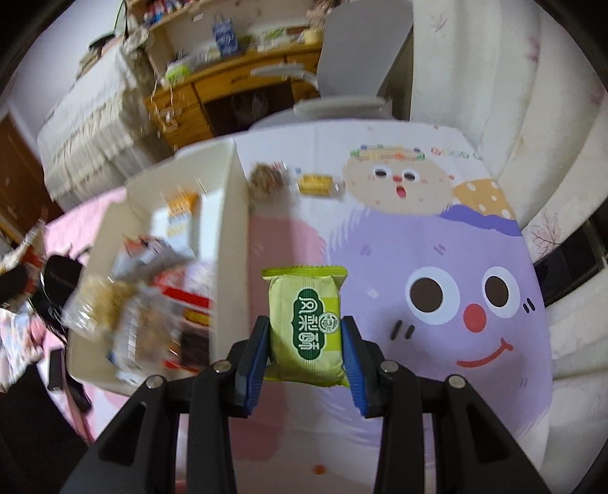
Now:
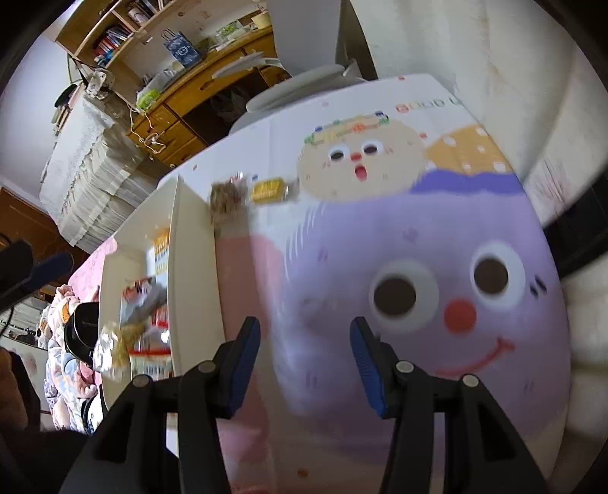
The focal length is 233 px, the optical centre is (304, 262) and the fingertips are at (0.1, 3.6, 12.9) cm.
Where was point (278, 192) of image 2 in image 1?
[328, 187]
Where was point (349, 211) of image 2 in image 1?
[389, 220]
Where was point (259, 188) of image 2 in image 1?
[309, 179]
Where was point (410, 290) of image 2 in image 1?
[438, 292]
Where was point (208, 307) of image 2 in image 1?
[235, 278]
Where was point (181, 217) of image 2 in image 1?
[232, 179]
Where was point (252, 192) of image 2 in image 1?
[300, 181]
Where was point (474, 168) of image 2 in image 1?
[487, 211]
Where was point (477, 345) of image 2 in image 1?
[487, 343]
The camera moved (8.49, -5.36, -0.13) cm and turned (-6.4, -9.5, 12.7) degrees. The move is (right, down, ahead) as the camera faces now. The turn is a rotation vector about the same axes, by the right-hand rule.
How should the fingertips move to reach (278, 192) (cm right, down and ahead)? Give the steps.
Same point in image 1: (328, 187)
Lens distortion: small
Without the rotation = (328, 187) rotated by (6.4, 9.5, -12.7) degrees = (348, 147)
Shift in x = 348 - 278 = 70 px
Pixels from centre = 348 - 304 = 44 px
Depth = (focal length * move right - pixels from centre * move ahead) / shift = (233 * 8.49 - 44 * (-0.13)) / 70 = (1978.17 - (-5.72)) / 70 = 1983.89 / 70 = 28.3 cm
Right of the camera: about -3.4 cm
Down from the camera: about -8.9 cm
Offset = (right, down, depth) - fingertips = (-3.4, -8.9, 28.3) - (0.1, 3.6, 12.9) = (-3.5, -12.5, 15.4) cm
If I closed now, would that point be between the fingertips? no
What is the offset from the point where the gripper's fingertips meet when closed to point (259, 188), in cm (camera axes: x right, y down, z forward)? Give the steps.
Same point in image 1: (309, 179)
Lens distortion: small
Without the rotation = (309, 179) rotated by (6.4, 9.5, -12.7) degrees = (326, 144)
Shift in x = 326 - 259 = 67 px
Pixels from centre = 326 - 304 = 22 px
Depth = (focal length * move right - pixels from centre * move ahead) / shift = (233 * 8.49 - 22 * (-0.13)) / 67 = (1978.17 - (-2.86)) / 67 = 1981.03 / 67 = 29.6 cm
Right of the camera: about -6.1 cm
Down from the camera: about -9.8 cm
Offset = (right, down, depth) - fingertips = (-6.1, -9.8, 29.6) - (0.1, 3.6, 12.9) = (-6.2, -13.4, 16.7) cm
If I closed now, would that point be between the fingertips? no
